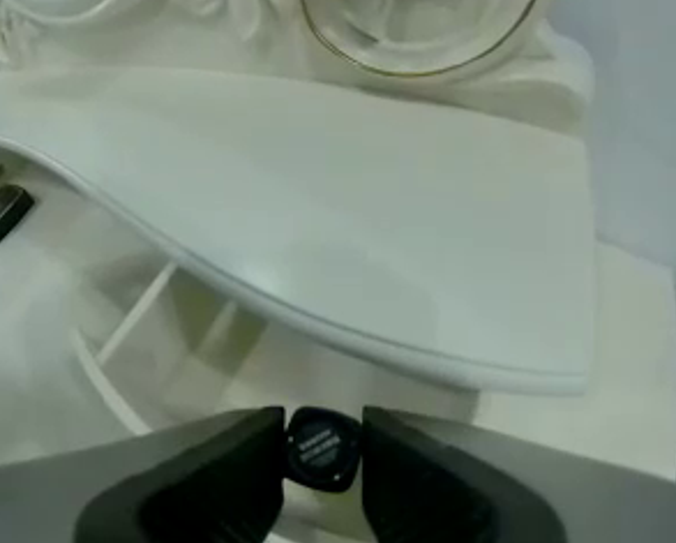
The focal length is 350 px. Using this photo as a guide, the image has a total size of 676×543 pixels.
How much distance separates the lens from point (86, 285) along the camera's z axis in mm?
237

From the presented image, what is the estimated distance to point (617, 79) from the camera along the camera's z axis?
0.13 metres

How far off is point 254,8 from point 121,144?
113 millimetres

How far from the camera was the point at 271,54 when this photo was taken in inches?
7.33

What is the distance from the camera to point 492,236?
0.417ft

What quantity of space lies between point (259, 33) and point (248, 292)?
6.25 inches

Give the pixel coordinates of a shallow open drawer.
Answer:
(153, 329)

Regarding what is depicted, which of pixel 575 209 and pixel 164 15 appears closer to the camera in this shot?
pixel 575 209

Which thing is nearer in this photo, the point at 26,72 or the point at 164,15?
the point at 164,15

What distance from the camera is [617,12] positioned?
110 millimetres

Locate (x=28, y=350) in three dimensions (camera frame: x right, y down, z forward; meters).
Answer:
(-0.233, 0.064, 0.210)

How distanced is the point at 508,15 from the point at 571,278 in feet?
0.36

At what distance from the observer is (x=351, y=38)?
154 mm

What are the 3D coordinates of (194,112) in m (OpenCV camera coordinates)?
(-0.086, -0.095, 0.187)

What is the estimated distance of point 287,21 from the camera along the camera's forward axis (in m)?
0.16

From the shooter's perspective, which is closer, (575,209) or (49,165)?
(575,209)

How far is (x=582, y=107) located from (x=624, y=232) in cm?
10.9

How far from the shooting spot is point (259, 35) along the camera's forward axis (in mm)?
179
